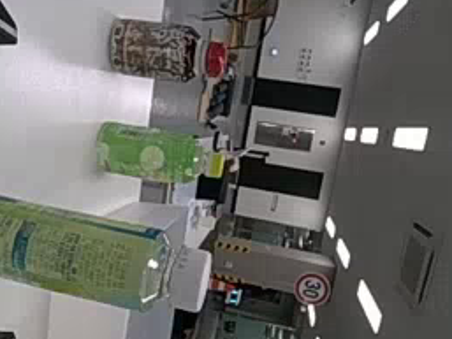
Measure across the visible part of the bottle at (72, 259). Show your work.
Real size ≈ 5.1 cm
Edge pixels: (66, 292), (82, 215)
Apparent size = √((82 - 66)² + (292 - 215)²) = 79 px
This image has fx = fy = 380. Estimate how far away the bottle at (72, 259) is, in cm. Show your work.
Distance from the camera = focal length · real size / apparent size = 380 · 5.1 / 79 = 24.5 cm
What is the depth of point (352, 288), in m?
6.058
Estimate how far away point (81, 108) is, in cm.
40.5
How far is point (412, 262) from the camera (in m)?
4.085
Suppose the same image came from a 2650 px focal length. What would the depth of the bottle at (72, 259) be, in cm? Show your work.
Distance from the camera = focal length · real size / apparent size = 2650 · 5.1 / 79 = 171.1 cm
